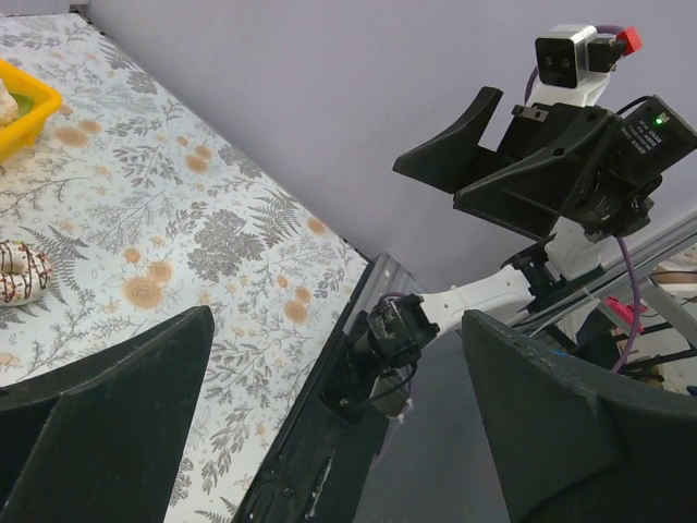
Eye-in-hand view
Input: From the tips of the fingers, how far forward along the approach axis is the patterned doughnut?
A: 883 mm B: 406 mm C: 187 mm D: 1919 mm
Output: C
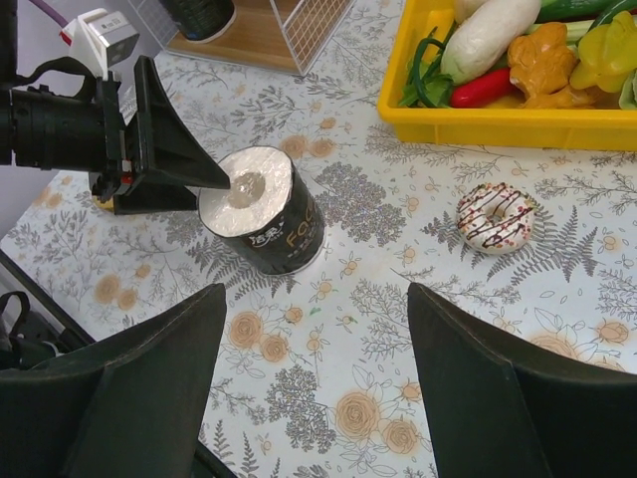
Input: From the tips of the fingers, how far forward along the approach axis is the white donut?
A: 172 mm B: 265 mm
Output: A
